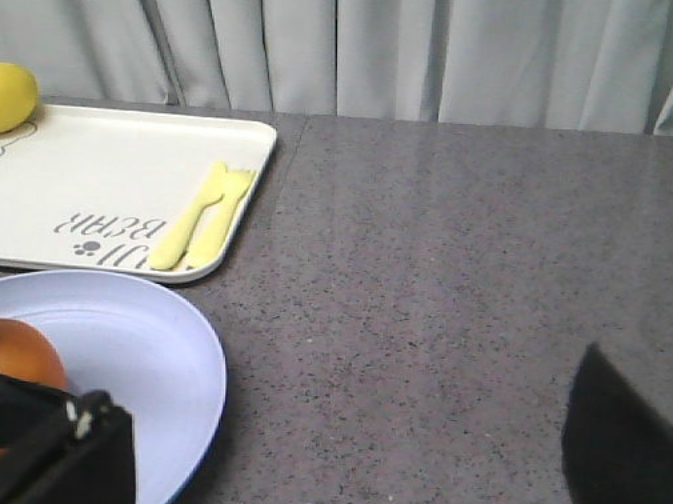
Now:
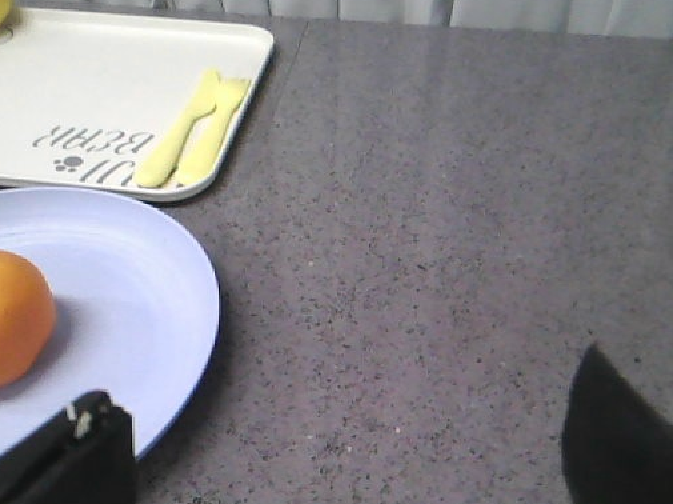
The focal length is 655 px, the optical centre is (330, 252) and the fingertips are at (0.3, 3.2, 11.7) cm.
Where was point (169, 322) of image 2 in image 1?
[178, 395]
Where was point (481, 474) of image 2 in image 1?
out of view
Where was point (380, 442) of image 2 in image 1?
out of view
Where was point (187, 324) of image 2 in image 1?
[195, 397]
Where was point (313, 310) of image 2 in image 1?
[312, 384]
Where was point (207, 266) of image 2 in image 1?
[215, 341]
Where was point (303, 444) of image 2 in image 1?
out of view
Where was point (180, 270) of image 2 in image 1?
[189, 346]
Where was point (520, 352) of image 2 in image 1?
[503, 424]
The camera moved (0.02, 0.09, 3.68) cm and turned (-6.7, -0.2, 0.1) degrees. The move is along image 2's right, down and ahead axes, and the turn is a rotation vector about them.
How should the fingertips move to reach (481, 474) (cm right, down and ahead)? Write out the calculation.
Match in image 1: out of view, so can't triangulate
Estimated depth ~ 30.0 cm
Right of the camera = (x - centre x) * depth / focal length = (481 - 330) * 30.0 / 655 = 6.9 cm
Down from the camera = (y - centre y) * depth / focal length = (474 - 252) * 30.0 / 655 = 10.2 cm
From the fingertips = (right, down, depth) - fingertips = (6.9, 10.2, 30.0) - (0.3, 3.2, 11.7) = (6.6, 7.0, 18.3) cm
If I closed now, would that point be between the fingertips? no
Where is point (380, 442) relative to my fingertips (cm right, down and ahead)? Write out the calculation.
Match in image 1: out of view, so can't triangulate
Estimated depth ~ 31.1 cm
Right of the camera = (x - centre x) * depth / focal length = (380 - 330) * 31.1 / 655 = 2.4 cm
Down from the camera = (y - centre y) * depth / focal length = (442 - 252) * 31.1 / 655 = 9.0 cm
From the fingertips = (right, down, depth) - fingertips = (2.4, 9.0, 31.1) - (0.3, 3.2, 11.7) = (2.1, 5.8, 19.4) cm
If I closed now, would that point be between the fingertips? no
